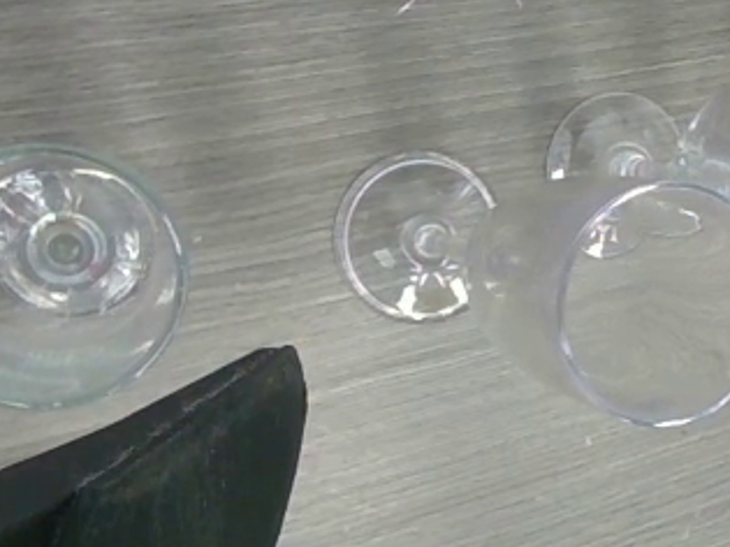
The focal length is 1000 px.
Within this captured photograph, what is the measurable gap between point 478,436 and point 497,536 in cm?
4.5

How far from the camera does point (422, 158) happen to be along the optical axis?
0.41 meters

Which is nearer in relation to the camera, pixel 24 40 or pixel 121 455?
pixel 121 455

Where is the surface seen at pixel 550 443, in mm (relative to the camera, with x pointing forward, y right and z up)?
(430, 80, -74)

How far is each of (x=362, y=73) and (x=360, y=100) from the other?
11 mm

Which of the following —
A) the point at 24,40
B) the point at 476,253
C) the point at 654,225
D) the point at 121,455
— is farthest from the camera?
the point at 476,253

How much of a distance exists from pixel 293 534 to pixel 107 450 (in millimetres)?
315

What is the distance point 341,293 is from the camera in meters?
0.41

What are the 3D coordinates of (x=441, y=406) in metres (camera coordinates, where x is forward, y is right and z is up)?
(0.419, 0.033, -0.055)

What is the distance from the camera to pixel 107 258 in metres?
0.27

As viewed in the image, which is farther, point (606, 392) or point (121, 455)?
point (606, 392)

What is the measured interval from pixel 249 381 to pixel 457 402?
293 mm

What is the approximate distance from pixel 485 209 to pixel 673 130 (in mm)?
94

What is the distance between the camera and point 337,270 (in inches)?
15.92

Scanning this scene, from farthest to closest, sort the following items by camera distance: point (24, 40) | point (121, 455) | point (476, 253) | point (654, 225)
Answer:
1. point (476, 253)
2. point (24, 40)
3. point (654, 225)
4. point (121, 455)

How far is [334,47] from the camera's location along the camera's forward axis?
1.296 ft

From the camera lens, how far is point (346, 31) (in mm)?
395

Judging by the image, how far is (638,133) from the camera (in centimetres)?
42.1

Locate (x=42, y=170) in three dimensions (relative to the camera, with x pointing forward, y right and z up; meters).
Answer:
(0.271, -0.076, 0.026)

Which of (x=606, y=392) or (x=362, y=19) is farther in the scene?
(x=362, y=19)

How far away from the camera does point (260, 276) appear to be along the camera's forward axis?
399 millimetres

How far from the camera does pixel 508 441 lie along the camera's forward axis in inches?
16.77

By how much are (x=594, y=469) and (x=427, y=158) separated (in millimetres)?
155
